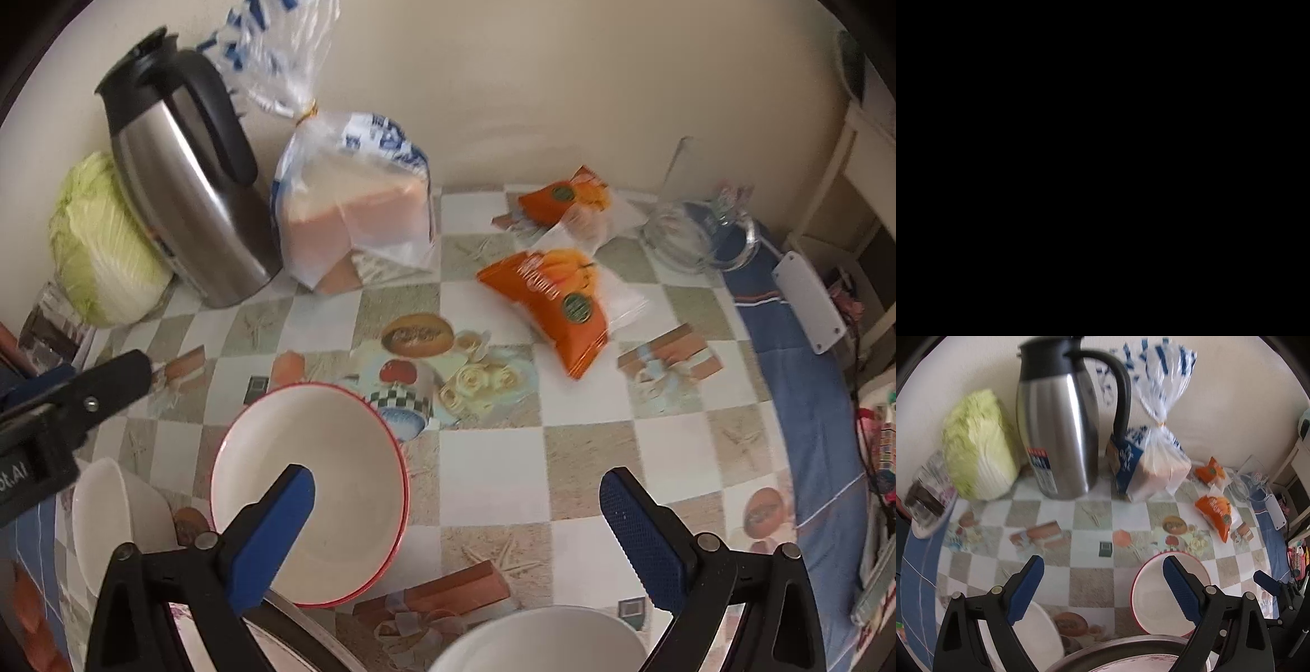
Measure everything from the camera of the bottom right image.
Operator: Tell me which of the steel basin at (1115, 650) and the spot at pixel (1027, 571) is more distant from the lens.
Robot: the steel basin at (1115, 650)
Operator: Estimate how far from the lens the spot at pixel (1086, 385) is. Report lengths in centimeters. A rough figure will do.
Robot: roughly 15 centimeters
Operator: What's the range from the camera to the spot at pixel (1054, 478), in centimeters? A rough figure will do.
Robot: roughly 24 centimeters
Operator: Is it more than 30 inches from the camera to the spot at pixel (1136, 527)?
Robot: no
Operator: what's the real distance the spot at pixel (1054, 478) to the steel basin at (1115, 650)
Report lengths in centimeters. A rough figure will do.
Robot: roughly 25 centimeters
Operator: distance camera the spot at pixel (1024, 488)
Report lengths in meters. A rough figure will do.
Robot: roughly 0.30 meters
